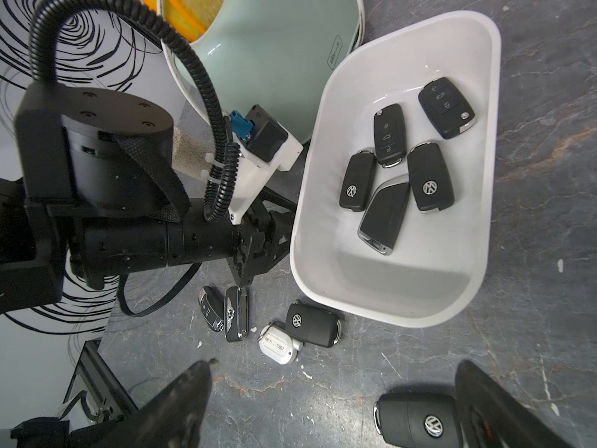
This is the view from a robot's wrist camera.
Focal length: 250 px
[INFO] the loose key at 412,422 height off gripper centerline, wrist view (cm): 12.7 down
[INFO] distance from camera to the loose key at 412,422 (cm): 19.3
